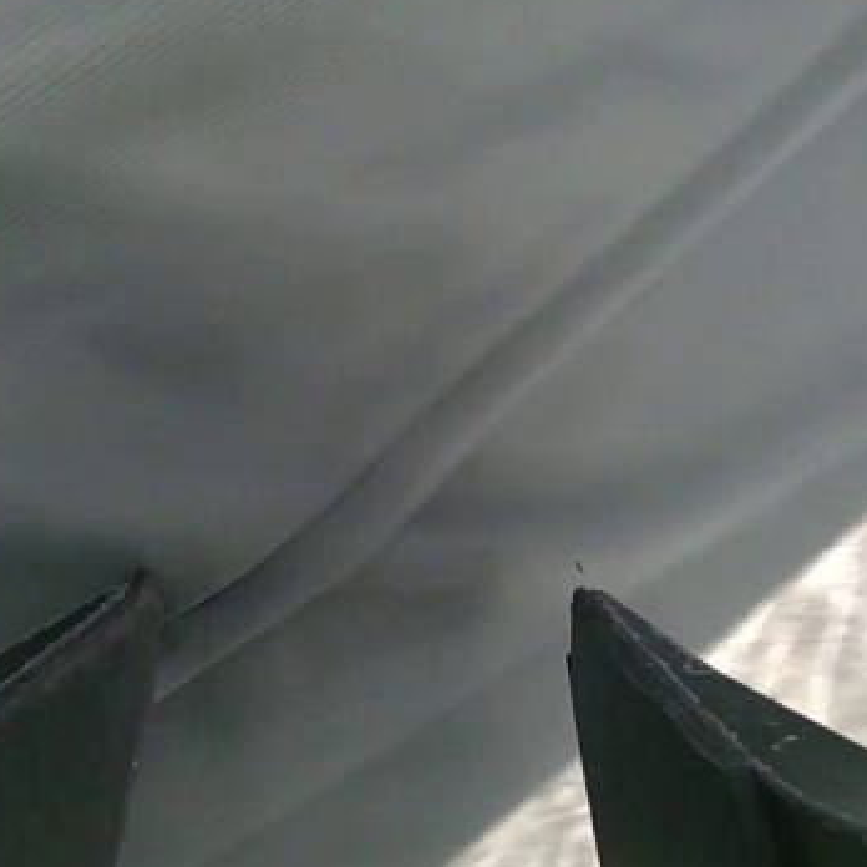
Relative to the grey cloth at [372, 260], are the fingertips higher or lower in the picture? Lower
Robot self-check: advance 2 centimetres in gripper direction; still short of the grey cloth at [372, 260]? Yes
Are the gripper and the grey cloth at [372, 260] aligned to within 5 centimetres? Yes
